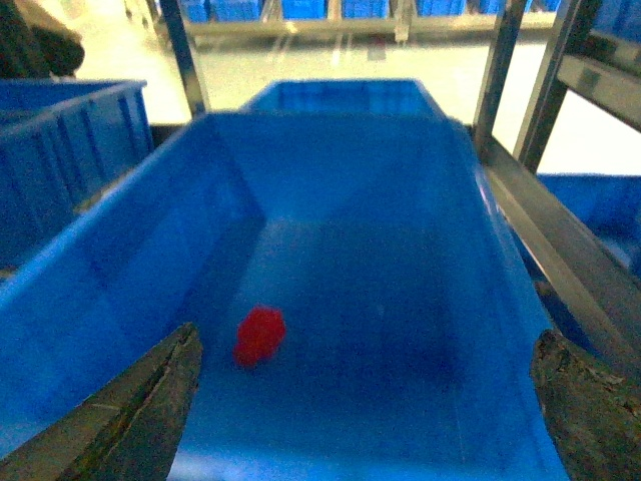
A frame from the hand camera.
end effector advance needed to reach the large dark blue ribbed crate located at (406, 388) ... 19.1 centimeters.
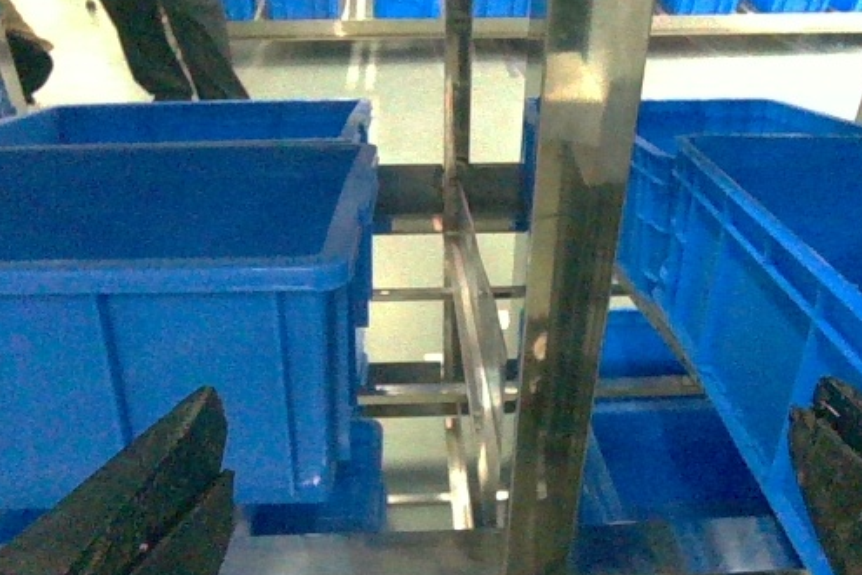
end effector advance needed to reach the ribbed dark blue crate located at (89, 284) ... 23.0 centimeters.
